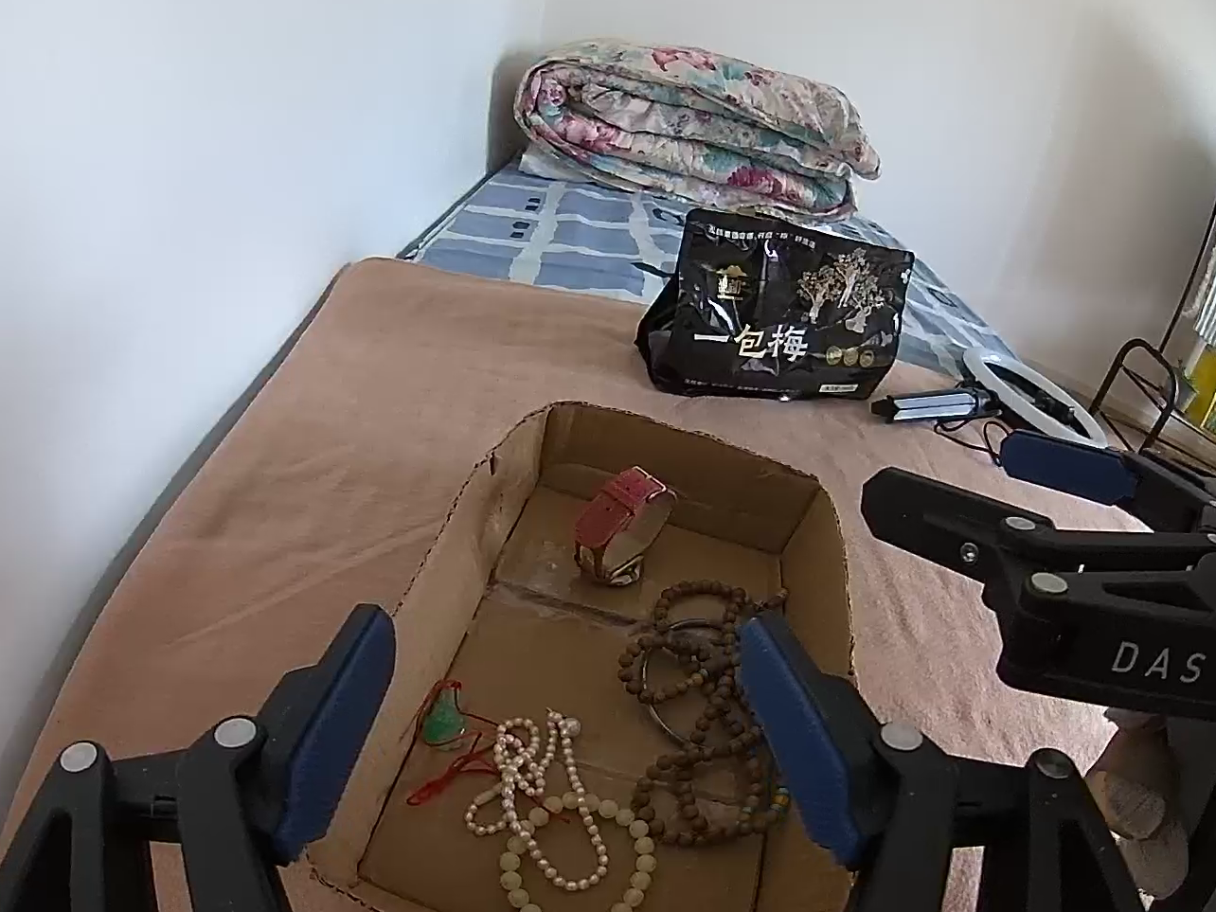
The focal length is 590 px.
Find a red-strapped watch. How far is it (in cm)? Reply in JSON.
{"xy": [625, 514], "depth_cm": 25.9}
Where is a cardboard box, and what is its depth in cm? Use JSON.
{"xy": [499, 609], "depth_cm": 27.7}
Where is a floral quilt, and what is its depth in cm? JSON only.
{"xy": [709, 130], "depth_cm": 96.6}
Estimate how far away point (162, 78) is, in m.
0.210
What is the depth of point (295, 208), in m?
0.408
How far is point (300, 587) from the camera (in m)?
0.269
